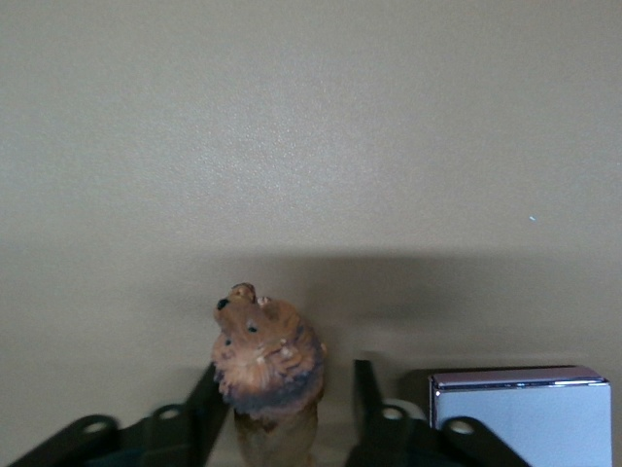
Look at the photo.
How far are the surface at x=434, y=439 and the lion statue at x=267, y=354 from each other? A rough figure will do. roughly 0.05 m
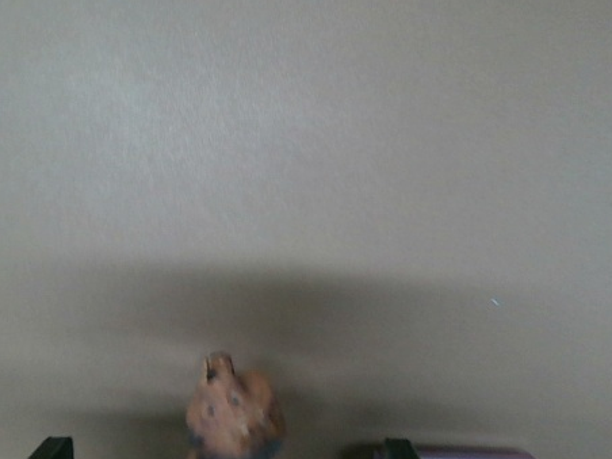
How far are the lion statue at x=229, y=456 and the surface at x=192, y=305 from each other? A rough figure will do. roughly 0.08 m
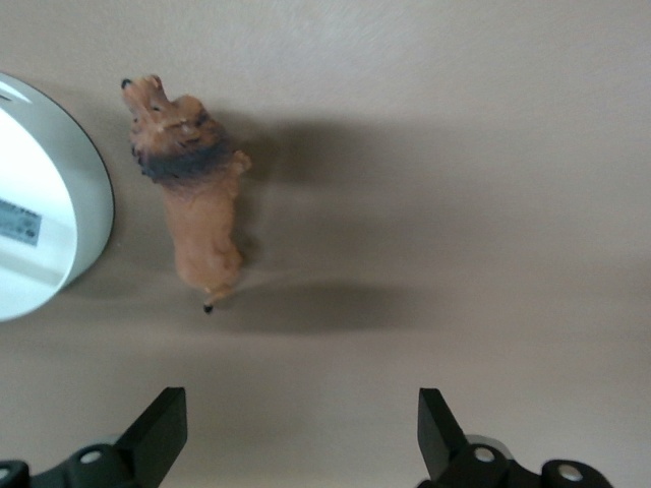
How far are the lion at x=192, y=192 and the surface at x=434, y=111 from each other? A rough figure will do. roughly 0.13 m
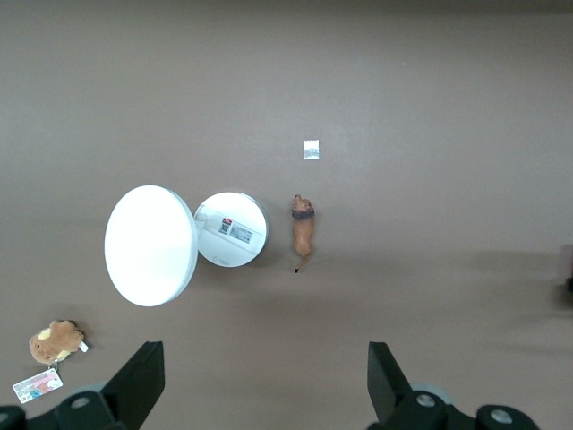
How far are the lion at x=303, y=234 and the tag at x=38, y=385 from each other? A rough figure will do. roughly 0.56 m
